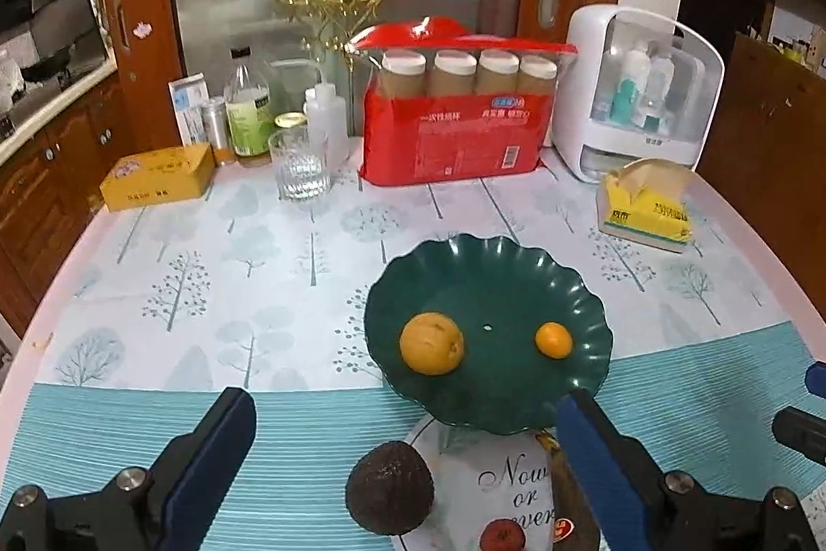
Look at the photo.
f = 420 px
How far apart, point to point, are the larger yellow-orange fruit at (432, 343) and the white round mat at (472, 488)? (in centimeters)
Approximately 12.1 centimeters.
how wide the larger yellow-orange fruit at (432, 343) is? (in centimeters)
5.5 centimeters
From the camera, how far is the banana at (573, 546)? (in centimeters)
That's 22.1 centimeters.
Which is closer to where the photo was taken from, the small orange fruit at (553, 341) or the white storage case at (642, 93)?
It's the small orange fruit.
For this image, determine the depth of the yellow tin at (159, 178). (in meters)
It's about 0.543 meters away.
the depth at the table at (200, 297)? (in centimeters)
It's 43.1 centimeters away.
